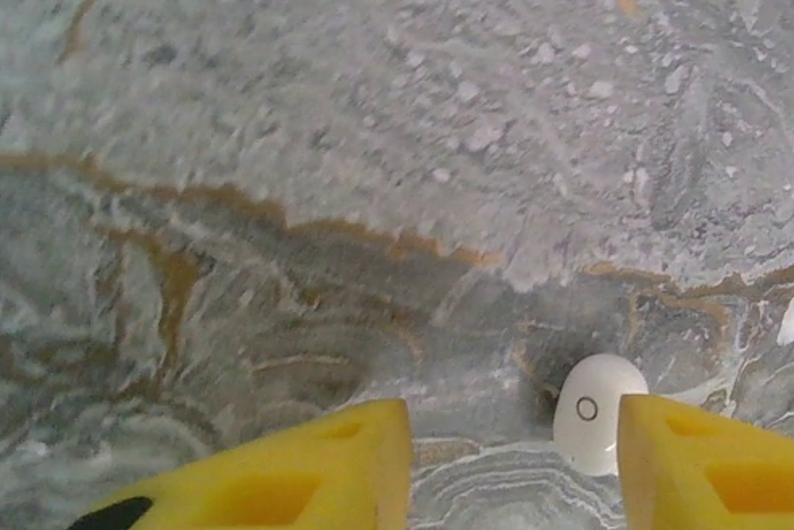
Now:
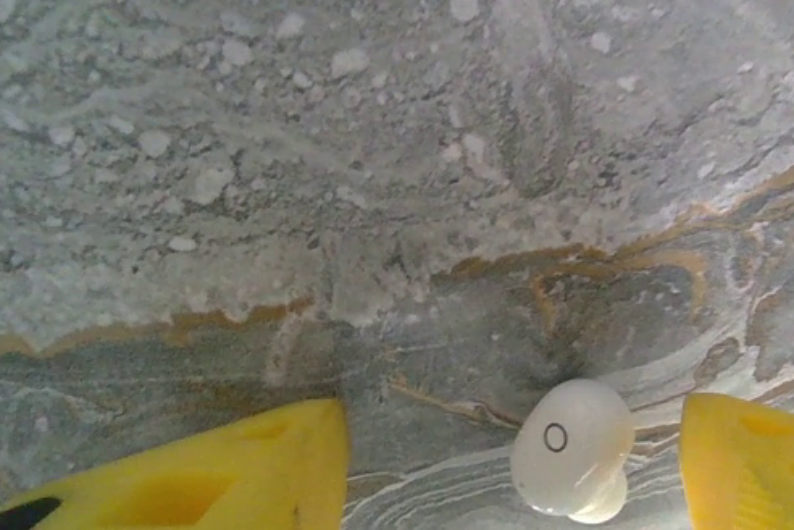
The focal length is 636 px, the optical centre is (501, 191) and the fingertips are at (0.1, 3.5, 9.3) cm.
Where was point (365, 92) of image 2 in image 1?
[600, 114]
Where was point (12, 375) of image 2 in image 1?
[254, 241]
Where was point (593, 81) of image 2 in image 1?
[714, 162]
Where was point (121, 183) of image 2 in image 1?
[430, 110]
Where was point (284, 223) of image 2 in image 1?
[512, 187]
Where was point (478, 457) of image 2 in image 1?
[539, 447]
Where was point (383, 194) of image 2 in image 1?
[578, 190]
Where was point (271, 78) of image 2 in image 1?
[555, 79]
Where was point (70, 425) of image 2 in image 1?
[266, 308]
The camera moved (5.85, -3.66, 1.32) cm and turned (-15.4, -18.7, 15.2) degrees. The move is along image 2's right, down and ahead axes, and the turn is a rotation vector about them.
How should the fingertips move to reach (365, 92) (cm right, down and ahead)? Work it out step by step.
Match in image 1: (600, 114)
Lens distortion: small
Corrected for the turn = (600, 114) rotated by (15.4, 18.7, -15.2) degrees = (795, -150)
Parallax in x = 795 − 365 = 430 px
Pixels from centre = 795 − 501 = 294 px
Depth = (focal length × move right − pixels from centre × move ahead) ÷ parallax = (636 × 5.85 − 294 × 1.32) ÷ 430 = (3720.6 − 388.08) ÷ 430 = 3332.52 ÷ 430 = 7.8 cm
Right of the camera = (x − centre x) × depth ÷ focal length = (365 − 501) × 7.8 ÷ 636 = -1.7 cm
Down from the camera = (y − centre y) × depth ÷ focal length = (92 − 191) × 7.8 ÷ 636 = -1.2 cm
Offset = (right, down, depth) − fingertips = (-1.7, -1.2, 7.8) − (0.1, 3.5, 9.3) = (-1.8, -4.7, -1.5) cm
Is that point where the fingertips would close? no
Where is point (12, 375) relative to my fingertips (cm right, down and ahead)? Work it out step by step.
Match in image 1: (254, 241)
Lens distortion: small
Corrected for the turn = (254, 241) rotated by (15.4, 18.7, -15.2) degrees = (469, 104)
Parallax in x = 469 − 12 = 457 px
Pixels from centre = 469 − 501 = -32 px
Depth = (focal length × move right − pixels from centre × move ahead) ÷ parallax = (636 × 5.85 − (-32) × 1.32) ÷ 457 = (3720.6 − (-42.24)) ÷ 457 = 3762.84 ÷ 457 = 8.2 cm
Right of the camera = (x − centre x) × depth ÷ focal length = (12 − 501) × 8.2 ÷ 636 = -6.3 cm
Down from the camera = (y − centre y) × depth ÷ focal length = (375 − 191) × 8.2 ÷ 636 = 2.4 cm
Offset = (right, down, depth) − fingertips = (-6.3, 2.4, 8.2) − (0.1, 3.5, 9.3) = (-6.4, -1.1, -1.1) cm
Is that point where the fingertips would close? no
